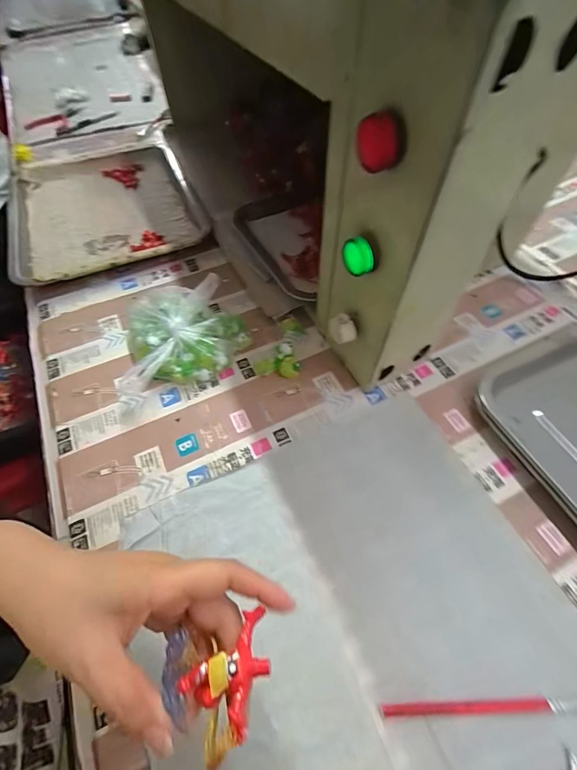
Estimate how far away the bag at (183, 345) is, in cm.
38.7
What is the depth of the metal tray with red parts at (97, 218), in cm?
54.4
